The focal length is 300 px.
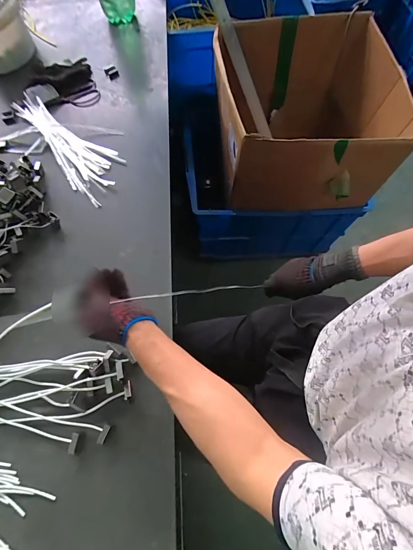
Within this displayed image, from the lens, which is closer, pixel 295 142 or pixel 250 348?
pixel 250 348

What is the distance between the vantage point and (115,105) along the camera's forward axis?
31.39 inches

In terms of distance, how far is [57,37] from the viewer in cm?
83.3

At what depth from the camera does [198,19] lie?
107.6 centimetres

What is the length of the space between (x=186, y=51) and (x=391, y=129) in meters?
0.65

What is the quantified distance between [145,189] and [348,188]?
0.59m

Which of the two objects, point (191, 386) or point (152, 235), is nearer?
point (191, 386)

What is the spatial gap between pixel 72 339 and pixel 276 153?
2.135 ft

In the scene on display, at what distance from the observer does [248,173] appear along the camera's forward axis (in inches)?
34.67

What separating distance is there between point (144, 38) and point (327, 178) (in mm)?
636

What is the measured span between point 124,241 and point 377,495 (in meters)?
0.60

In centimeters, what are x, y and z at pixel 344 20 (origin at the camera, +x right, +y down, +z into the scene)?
(36.4, -67.2, 80.9)

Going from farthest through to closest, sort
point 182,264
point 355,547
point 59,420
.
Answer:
1. point 182,264
2. point 59,420
3. point 355,547

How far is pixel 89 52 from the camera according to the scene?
0.84 m

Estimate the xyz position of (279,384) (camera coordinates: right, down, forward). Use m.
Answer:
(0.122, 0.184, 0.498)

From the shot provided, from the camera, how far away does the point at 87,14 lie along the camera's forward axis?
87.0 cm

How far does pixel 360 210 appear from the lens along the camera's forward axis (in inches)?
40.65

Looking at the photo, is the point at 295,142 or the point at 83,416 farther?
the point at 295,142

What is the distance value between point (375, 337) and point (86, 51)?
99.6 cm

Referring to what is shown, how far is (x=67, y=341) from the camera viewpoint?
592mm

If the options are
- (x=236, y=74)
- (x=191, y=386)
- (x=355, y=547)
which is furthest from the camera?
(x=236, y=74)

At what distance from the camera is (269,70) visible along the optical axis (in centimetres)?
100.3

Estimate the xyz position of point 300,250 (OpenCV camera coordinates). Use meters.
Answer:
(0.418, -0.109, 1.335)
